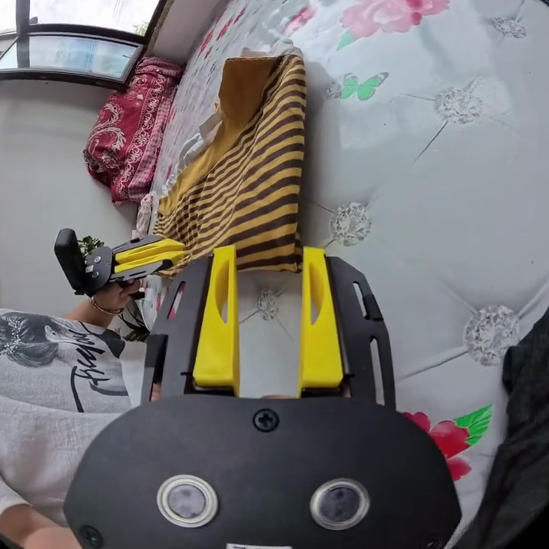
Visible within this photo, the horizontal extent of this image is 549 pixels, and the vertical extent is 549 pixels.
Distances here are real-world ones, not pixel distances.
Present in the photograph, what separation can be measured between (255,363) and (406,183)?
7.59 inches

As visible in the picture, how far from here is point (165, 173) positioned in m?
0.73

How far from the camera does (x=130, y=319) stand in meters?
1.32

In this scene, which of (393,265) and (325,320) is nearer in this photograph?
(325,320)

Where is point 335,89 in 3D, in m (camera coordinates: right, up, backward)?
(0.056, 0.157, -0.139)

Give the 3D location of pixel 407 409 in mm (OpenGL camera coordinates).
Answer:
(77, -79, -98)

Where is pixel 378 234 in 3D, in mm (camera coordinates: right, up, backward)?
(63, 23, -120)

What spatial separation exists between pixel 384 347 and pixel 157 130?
5.026 feet

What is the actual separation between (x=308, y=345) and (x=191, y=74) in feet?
4.15

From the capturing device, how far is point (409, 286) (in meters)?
0.11

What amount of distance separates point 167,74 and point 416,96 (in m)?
1.70

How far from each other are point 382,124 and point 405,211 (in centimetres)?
6.5

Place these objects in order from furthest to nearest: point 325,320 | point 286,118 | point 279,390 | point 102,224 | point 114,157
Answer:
point 102,224
point 114,157
point 279,390
point 286,118
point 325,320

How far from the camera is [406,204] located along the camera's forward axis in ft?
0.35

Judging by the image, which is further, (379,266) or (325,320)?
(379,266)

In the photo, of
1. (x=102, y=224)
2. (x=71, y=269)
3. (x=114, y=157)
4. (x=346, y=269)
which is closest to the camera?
(x=346, y=269)

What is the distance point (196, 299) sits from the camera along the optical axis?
8.5cm

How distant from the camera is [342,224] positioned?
139 mm

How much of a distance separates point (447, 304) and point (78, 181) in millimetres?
1966

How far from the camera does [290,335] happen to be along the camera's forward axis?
0.559 ft

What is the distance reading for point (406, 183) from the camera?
105 mm

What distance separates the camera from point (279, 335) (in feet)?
0.59

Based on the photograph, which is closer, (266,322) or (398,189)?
(398,189)
